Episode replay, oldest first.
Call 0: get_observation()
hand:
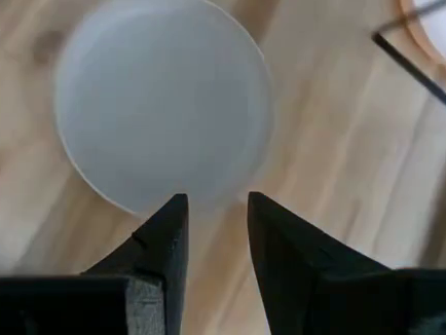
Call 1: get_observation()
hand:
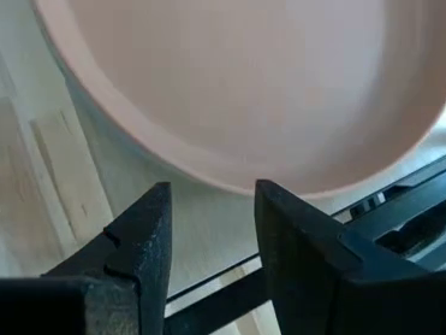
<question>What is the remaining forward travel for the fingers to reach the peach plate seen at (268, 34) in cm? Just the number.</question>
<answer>7.9</answer>
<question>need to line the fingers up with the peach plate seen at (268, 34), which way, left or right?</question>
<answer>right</answer>
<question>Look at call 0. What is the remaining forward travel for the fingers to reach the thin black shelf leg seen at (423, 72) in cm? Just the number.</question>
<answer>31.5</answer>
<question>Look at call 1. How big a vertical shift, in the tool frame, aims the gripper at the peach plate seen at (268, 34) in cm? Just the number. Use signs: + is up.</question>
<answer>3.5</answer>
